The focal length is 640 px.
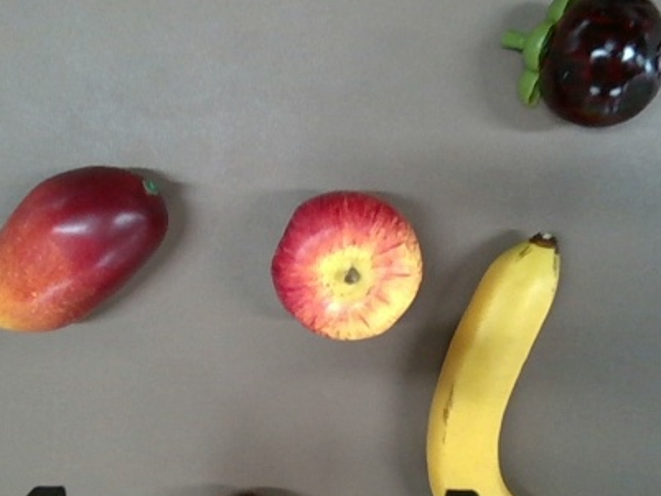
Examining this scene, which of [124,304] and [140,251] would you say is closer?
[140,251]

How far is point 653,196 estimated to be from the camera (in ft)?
1.150

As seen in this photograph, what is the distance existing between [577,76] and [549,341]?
0.147 meters

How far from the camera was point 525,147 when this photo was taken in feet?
1.144

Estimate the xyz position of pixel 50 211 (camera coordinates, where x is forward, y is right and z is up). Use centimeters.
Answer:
(30.7, -13.7, 1.8)

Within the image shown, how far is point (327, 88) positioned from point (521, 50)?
100mm

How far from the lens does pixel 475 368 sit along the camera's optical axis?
32.9 cm

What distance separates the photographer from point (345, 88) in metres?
0.347

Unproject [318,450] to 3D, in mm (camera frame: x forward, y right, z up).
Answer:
(379, -7, -122)

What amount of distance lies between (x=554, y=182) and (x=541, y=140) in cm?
2.3

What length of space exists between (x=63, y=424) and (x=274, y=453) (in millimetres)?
133

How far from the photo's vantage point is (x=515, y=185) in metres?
0.352

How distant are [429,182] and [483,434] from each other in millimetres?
137

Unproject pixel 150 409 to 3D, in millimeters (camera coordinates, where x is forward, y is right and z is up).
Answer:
(378, -109, -98)

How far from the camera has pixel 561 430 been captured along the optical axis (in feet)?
1.220

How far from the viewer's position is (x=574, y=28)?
295 millimetres

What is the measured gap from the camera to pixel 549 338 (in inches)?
14.33

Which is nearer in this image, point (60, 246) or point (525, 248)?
point (60, 246)

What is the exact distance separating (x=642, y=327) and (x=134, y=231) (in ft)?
0.917

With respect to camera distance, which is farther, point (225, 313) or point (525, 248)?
point (225, 313)

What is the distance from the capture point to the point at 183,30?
34.5cm

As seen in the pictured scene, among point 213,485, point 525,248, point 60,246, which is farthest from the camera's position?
point 213,485

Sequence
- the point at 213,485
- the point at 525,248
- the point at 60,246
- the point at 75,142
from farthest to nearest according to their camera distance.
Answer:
the point at 213,485 → the point at 75,142 → the point at 525,248 → the point at 60,246
